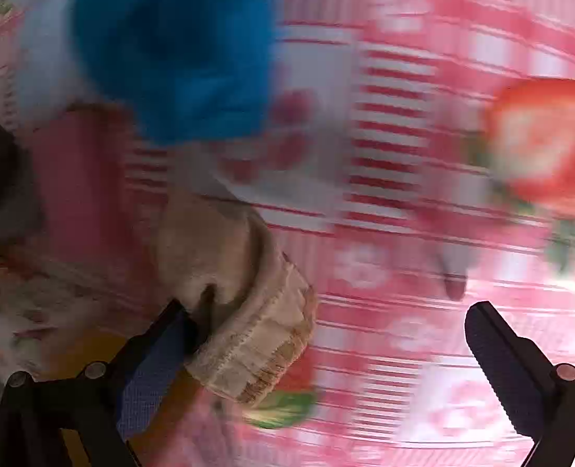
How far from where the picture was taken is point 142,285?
0.509ft

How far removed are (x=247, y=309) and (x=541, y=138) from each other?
12.3 cm

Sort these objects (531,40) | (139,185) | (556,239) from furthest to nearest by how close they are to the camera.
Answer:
(139,185), (556,239), (531,40)

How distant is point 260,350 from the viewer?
10.8 cm

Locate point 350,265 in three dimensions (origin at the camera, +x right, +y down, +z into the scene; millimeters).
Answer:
(24, 13, 123)

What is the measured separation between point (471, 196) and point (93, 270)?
0.637 feet

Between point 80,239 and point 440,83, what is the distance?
193 mm

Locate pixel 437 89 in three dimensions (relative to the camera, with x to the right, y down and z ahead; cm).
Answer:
(5.1, -5.0, 9.5)

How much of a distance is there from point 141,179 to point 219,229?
55mm

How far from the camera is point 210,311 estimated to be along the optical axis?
0.108 meters

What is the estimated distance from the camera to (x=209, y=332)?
10.9 cm

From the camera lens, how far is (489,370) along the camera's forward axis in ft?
0.270

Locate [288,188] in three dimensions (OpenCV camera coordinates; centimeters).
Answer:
(0.0, -1.7, 11.9)

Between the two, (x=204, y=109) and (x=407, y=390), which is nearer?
(x=204, y=109)

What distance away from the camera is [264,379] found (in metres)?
0.110

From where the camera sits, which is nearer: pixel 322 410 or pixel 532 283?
pixel 532 283

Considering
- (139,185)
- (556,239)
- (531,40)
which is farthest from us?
(139,185)

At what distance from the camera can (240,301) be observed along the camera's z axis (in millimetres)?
107

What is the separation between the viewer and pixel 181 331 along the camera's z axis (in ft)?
0.334

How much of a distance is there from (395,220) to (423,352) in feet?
0.210

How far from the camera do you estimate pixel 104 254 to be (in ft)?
0.514

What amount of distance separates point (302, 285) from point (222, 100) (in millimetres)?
70

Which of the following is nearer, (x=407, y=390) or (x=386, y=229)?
(x=386, y=229)
